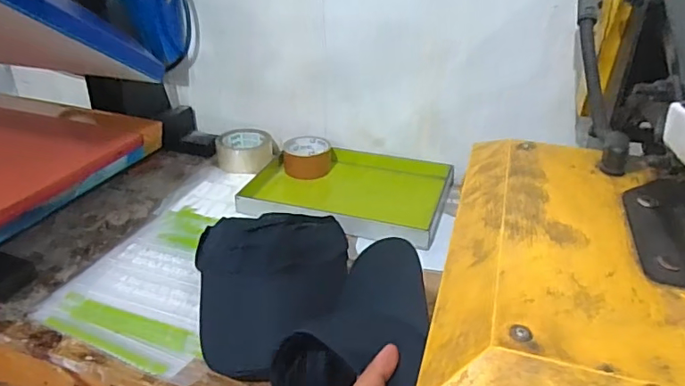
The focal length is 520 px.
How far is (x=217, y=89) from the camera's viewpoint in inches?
37.64

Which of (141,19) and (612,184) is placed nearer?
(612,184)

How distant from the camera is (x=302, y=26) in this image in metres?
0.854

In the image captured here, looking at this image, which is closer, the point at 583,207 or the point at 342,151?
the point at 583,207

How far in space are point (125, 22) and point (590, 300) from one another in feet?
2.539

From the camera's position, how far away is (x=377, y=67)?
0.838 meters

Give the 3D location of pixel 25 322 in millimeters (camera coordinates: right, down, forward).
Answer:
(-357, 146, 577)

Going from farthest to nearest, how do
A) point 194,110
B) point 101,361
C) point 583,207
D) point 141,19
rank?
point 194,110, point 141,19, point 101,361, point 583,207

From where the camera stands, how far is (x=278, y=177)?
0.884 m

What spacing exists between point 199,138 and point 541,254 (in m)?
0.698

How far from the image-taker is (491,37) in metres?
0.759

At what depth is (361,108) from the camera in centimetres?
88.1

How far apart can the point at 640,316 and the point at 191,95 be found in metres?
0.850

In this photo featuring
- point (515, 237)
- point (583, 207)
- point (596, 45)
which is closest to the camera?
point (515, 237)

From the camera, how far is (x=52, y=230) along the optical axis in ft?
2.412

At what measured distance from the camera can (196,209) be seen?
803 mm

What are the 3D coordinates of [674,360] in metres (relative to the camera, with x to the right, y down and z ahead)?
(0.186, 0.094, 0.295)

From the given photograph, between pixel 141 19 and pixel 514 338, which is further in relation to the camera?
pixel 141 19

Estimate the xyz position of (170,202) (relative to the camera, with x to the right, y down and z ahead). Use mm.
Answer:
(-275, 16, 823)

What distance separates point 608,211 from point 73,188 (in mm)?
570

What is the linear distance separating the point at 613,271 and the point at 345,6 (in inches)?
23.38

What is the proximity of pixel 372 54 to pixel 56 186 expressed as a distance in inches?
19.52

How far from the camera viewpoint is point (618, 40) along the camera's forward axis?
625mm
